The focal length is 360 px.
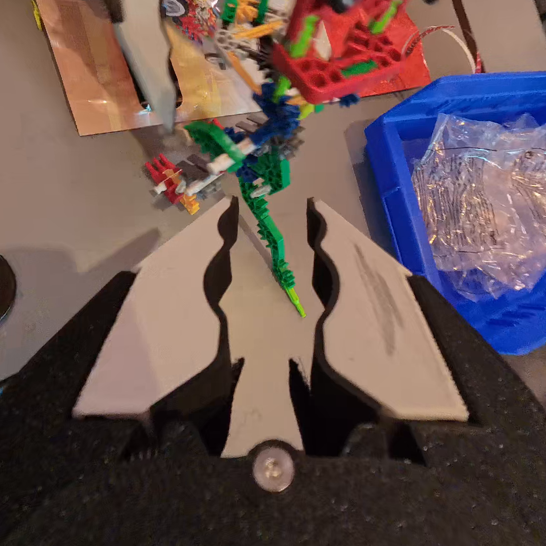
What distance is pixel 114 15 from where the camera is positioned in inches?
6.71

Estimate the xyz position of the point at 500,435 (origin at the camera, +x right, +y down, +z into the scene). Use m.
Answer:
(0.038, 0.026, 0.062)

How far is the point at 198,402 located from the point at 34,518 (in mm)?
28

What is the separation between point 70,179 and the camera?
248mm

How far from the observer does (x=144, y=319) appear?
0.269 ft

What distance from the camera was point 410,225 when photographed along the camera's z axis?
30.0 centimetres

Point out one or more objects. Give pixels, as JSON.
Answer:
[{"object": "crumpled clear plastic bag", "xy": [496, 206]}]

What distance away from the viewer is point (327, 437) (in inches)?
11.81

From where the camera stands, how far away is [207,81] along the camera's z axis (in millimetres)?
278

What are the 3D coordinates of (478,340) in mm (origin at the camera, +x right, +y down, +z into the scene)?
(44, 14, 78)

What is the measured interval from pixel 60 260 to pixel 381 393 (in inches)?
9.54

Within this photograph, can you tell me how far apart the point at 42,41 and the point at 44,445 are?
29.6 cm

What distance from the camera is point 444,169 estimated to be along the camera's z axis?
328 mm

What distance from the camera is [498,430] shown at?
63mm
